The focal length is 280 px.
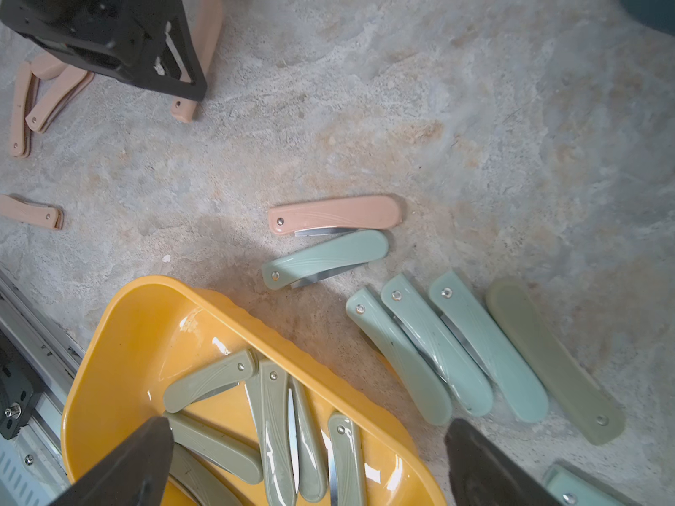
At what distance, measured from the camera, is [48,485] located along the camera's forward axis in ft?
0.826

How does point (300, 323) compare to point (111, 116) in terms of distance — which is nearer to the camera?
point (300, 323)

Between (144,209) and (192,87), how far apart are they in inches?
4.67

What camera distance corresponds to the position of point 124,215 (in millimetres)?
265

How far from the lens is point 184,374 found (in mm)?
232

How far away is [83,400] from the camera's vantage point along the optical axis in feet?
0.607

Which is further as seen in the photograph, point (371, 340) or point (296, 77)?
point (296, 77)

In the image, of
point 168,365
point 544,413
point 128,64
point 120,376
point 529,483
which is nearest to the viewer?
point 529,483

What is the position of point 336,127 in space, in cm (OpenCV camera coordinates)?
(-0.3, -9.1, 23.0)

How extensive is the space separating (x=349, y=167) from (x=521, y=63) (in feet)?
0.411

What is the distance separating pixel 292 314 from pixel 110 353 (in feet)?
0.454

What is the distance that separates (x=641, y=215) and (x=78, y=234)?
0.462m

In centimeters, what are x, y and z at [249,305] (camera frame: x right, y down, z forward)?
(-7.5, 4.1, 23.2)

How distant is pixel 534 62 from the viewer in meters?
0.207

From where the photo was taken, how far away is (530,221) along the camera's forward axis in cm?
19.9

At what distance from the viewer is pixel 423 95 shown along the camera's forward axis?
0.219 m

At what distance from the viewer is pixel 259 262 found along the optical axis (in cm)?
23.4
